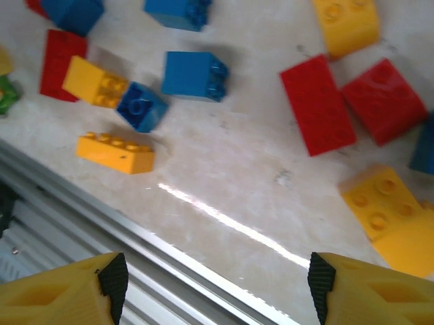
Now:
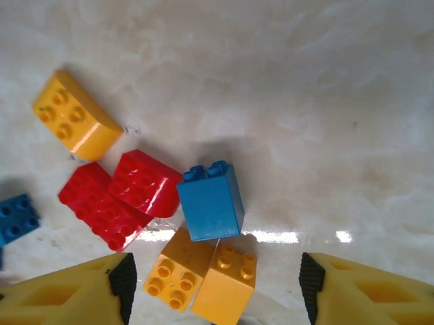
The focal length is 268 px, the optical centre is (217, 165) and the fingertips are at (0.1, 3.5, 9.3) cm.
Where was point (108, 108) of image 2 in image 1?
[382, 12]
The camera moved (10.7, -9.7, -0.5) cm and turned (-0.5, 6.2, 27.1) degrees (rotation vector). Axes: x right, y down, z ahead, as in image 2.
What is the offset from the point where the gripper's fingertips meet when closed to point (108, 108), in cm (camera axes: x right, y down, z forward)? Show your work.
Match in image 1: (382, 12)
Lens distortion: small
With the camera's turn undone = (382, 12) rotated by (0.5, -6.2, -27.1) degrees = (263, -34)
Parallax in x = 263 - 108 = 155 px
Pixels from centre = 263 - 217 = 46 px
Depth = (focal length * move right - pixels from centre * move ahead) / parallax = (268 * 10.7 - 46 * (-0.5)) / 155 = (2867.6 - (-23)) / 155 = 2890.6 / 155 = 18.6 cm
Right of the camera = (x - centre x) * depth / focal length = (108 - 217) * 18.6 / 268 = -7.6 cm
Down from the camera = (y - centre y) * depth / focal length = (108 - 165) * 18.6 / 268 = -4.0 cm
From the fingertips = (right, down, depth) - fingertips = (-7.6, -4.0, 18.6) - (0.1, 3.5, 9.3) = (-7.7, -7.5, 9.3) cm
Between the fingers? no
